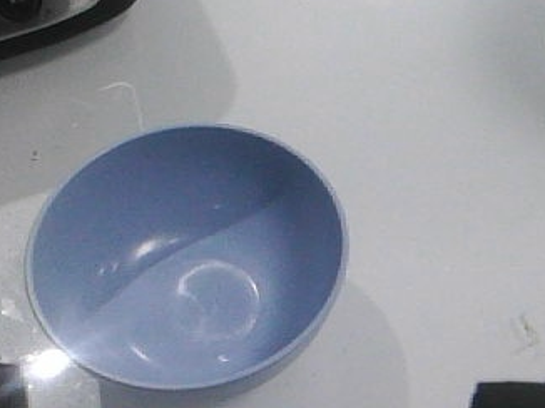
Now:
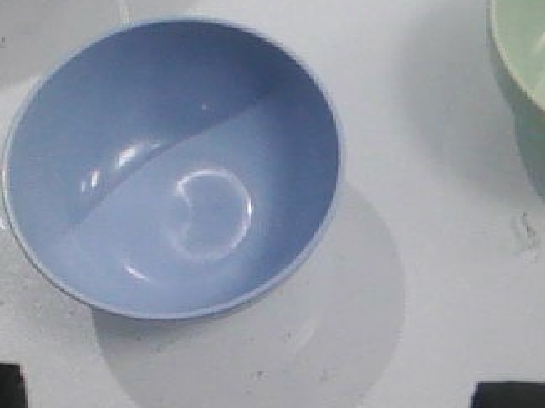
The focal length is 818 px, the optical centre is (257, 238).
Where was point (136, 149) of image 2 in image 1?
[152, 244]
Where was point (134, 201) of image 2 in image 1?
[147, 295]
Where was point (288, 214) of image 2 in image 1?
[294, 306]
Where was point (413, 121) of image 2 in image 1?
[415, 227]
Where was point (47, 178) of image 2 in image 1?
[66, 267]
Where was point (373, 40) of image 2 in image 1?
[376, 156]
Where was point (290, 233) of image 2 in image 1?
[296, 322]
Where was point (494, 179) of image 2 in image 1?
[493, 281]
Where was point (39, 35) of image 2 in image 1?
[67, 149]
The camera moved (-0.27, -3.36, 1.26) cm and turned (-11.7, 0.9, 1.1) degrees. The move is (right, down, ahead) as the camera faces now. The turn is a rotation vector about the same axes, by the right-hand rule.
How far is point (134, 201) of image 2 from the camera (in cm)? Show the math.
Match in image 1: (147, 295)
Lens distortion: small
With the camera's turn undone = (147, 295) rotated by (11.7, -0.9, -1.1) degrees = (133, 129)
Shift in y = 129 - 201 = -72 px
Pixels from centre = 129 - 238 = -109 px
Depth = (focal length × move down - pixels from centre × move ahead) / shift = (818 × (-3.36) - (-109) × 1.26) / (-72) = (-2748.48 - (-137.34)) / (-72) = -2611.14 / (-72) = 36.3 cm
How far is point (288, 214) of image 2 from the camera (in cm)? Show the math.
Match in image 1: (294, 306)
Lens distortion: small
With the camera's turn undone = (294, 306) rotated by (11.7, -0.9, -1.1) degrees = (281, 138)
Shift in y = 138 - 214 = -76 px
Pixels from centre = 138 - 238 = -100 px
Depth = (focal length × move down - pixels from centre × move ahead) / shift = (818 × (-3.36) - (-100) × 1.26) / (-76) = (-2748.48 - (-126)) / (-76) = -2622.48 / (-76) = 34.5 cm
